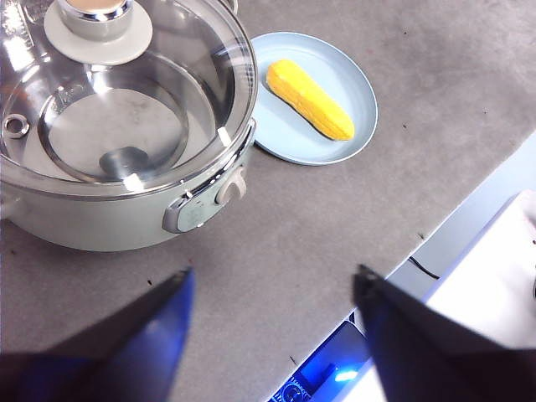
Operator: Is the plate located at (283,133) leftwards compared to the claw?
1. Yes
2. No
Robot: 2
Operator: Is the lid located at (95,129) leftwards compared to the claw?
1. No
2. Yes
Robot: 2
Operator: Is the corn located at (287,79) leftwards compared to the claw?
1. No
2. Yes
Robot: 1
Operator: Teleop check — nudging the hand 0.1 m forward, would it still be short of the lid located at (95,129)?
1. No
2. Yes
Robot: 2
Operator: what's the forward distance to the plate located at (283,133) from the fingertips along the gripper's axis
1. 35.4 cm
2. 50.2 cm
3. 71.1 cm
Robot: 1
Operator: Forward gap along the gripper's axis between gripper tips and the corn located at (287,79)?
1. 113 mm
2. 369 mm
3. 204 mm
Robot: 2
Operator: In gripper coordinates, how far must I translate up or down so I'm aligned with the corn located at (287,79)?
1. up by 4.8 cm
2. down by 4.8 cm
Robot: 1
